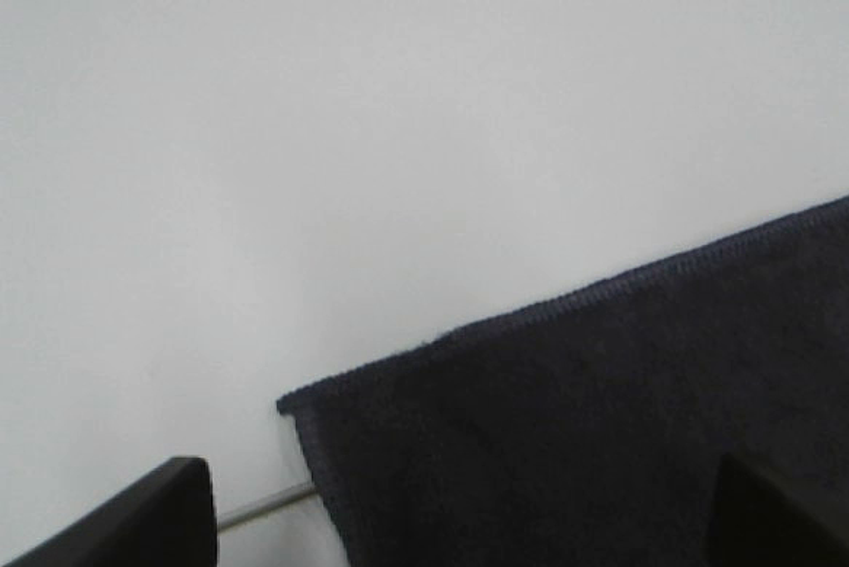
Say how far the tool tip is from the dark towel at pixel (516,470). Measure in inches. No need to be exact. 3 in
